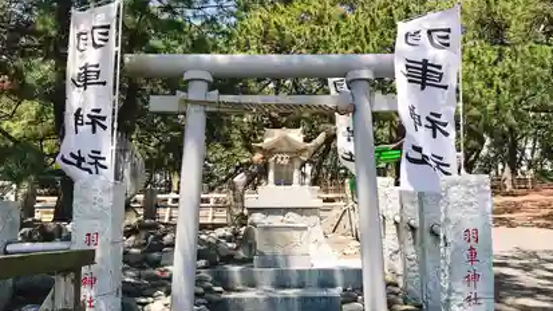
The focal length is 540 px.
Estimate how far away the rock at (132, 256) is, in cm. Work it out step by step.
Endpoints: (123, 257), (143, 257)
Actual size ≈ 28.8 cm
Size in the image = 143 - 123 = 20 px
Depth = focal length · actual size / size in the image = 540 · 28.8 / 20 = 777.6 cm
